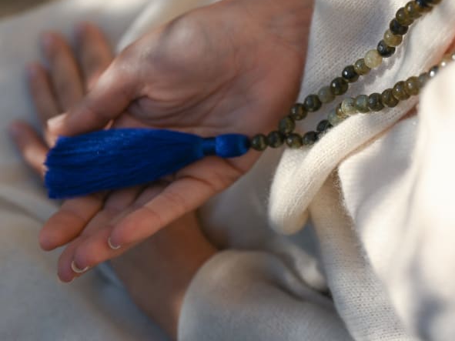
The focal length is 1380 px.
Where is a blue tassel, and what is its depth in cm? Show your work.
Position in the image: (128, 158)
Opposite edges: (46, 172), (248, 138)
Size in pixels = √((248 - 46)² + (172 - 138)²) = 205 px
Actual size ≈ 8.3 cm
Distance = focal length · actual size / size in pixels = 1380 · 8.3 / 205 = 55.9 cm
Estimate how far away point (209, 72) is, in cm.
56.9
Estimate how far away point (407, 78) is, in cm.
49.8
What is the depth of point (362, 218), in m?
0.501
